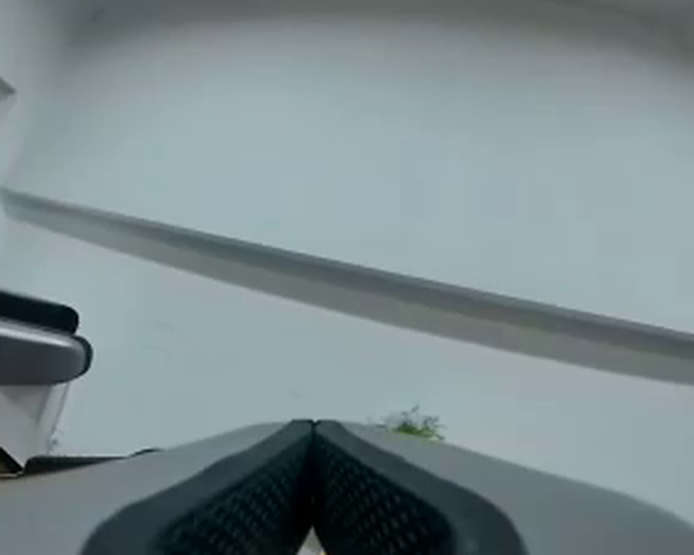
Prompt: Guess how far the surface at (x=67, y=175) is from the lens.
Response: 1.71 m

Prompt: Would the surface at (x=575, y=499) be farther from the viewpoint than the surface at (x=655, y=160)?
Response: No

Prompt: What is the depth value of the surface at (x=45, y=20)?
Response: 1.91 m

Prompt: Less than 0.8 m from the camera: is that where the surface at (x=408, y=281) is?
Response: No

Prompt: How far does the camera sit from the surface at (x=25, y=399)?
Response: 1.47 m

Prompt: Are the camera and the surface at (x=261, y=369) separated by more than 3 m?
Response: No

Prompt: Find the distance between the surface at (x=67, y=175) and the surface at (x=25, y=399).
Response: 1.23 m

